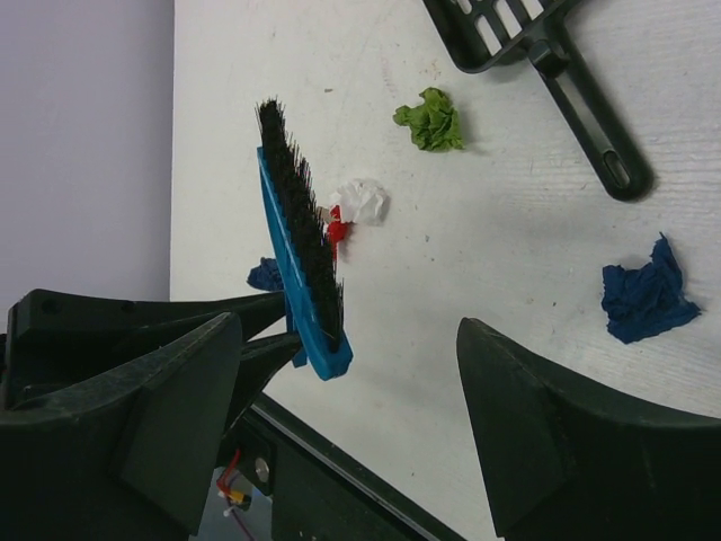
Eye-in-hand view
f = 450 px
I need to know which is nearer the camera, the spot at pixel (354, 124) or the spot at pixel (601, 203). the spot at pixel (601, 203)
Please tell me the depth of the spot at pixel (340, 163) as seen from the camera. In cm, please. 41.7 cm
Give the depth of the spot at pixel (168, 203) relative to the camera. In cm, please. 77.3 cm
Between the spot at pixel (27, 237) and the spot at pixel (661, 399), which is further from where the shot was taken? the spot at pixel (27, 237)
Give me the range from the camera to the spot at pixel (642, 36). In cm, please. 23.4 cm
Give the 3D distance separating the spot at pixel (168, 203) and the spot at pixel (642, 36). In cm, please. 72.5 cm
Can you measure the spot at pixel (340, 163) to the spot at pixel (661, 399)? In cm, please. 30.6 cm
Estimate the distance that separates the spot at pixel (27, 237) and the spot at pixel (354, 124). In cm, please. 54.6 cm
